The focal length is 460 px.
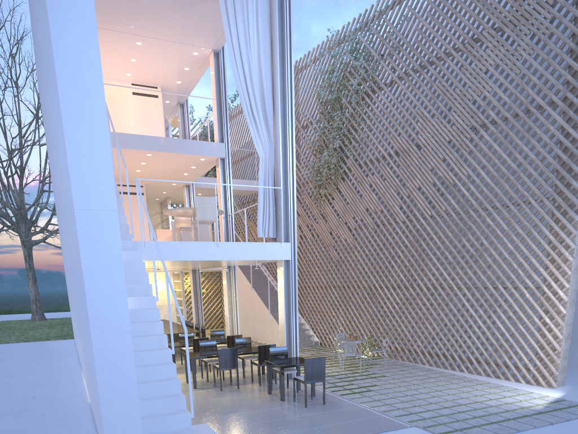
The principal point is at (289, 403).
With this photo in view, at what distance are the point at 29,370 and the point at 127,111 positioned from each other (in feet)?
12.7

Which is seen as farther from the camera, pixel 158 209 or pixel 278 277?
pixel 158 209

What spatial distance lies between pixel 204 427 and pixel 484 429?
76.1 inches

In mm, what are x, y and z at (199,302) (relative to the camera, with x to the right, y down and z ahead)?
(-1551, -1754, 8049)

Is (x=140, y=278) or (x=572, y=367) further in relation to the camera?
(x=572, y=367)

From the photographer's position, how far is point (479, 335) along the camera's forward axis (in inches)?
193

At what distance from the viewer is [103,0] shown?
4.58 meters

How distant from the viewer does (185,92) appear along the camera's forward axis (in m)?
6.87

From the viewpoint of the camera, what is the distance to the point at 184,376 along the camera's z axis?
5.27 m

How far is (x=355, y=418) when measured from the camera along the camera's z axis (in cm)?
356

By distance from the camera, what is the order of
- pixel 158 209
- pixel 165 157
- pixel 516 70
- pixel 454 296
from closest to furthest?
pixel 516 70
pixel 454 296
pixel 165 157
pixel 158 209

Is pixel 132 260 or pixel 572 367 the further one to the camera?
pixel 572 367

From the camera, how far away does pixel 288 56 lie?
421 cm

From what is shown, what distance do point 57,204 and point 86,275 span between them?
16.3ft

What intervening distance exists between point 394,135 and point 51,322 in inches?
445

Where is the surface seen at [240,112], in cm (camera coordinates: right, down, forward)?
(-88, -533, 851)

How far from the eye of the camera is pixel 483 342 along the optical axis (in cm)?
495

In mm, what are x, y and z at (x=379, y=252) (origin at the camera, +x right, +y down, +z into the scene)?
(1158, -1941, 5974)

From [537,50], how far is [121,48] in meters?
4.55

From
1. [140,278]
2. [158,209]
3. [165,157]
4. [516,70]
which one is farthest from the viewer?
[158,209]

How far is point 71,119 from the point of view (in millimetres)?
2063

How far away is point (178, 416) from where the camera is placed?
303cm

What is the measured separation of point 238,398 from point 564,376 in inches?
122
